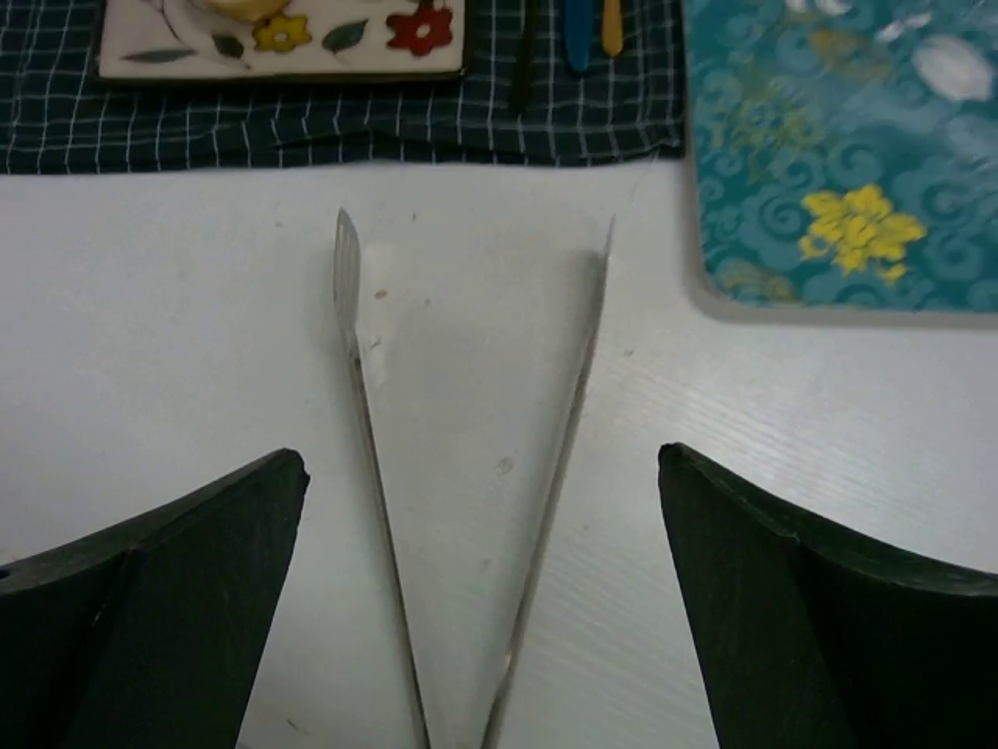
Determine whether the floral plate at (x=153, y=39) is positioned to the right of the gripper in the frame. True or false? False.
How far is the checked placemat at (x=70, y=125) from the end of the gripper fingers? Reply in plain English. I'd put it at 13.6 inches.
Along the tool's pointing axis, how far past the tip is the floral plate at (x=153, y=39)? Reply in plain English. 11.3 inches ahead.
